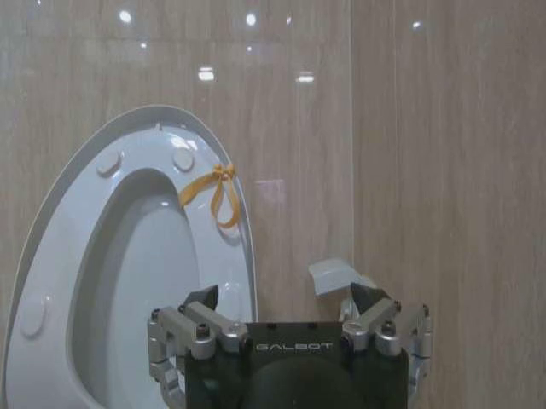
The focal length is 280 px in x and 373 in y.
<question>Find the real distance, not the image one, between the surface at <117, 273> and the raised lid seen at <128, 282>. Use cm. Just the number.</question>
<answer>2.3</answer>
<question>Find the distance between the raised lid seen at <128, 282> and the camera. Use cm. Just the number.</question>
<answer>50.1</answer>
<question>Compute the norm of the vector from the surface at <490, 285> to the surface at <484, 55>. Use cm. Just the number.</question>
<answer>21.1</answer>
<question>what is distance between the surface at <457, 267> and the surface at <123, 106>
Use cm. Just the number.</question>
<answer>82.3</answer>
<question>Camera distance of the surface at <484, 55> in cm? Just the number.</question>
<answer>33.8</answer>
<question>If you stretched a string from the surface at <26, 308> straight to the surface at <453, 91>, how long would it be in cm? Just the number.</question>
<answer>67.5</answer>
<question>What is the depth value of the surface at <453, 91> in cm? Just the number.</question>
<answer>38.9</answer>
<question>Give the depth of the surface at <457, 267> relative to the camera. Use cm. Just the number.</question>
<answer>38.3</answer>
